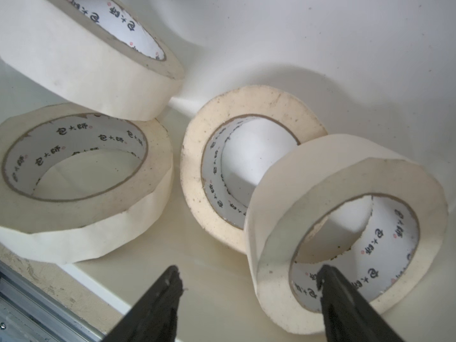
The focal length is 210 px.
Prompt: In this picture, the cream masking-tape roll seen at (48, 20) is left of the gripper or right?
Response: The answer is left.

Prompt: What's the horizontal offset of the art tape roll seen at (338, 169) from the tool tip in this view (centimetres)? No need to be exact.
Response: 4cm right or so.

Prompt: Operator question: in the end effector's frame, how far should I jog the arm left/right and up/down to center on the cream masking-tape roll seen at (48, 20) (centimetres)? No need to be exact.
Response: The in-plane displacement from the gripper axis to the cream masking-tape roll seen at (48, 20) amounts to 9cm left and 10cm up.

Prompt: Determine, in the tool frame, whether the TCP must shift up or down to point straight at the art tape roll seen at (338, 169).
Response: In the gripper frame, pointing straight at the art tape roll seen at (338, 169) requires the gripper to move up.

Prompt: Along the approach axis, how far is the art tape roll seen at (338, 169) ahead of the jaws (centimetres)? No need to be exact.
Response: The art tape roll seen at (338, 169) is 2cm ahead.

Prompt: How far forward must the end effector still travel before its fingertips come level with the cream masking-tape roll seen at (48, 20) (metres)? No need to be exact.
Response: 0.05m ahead.

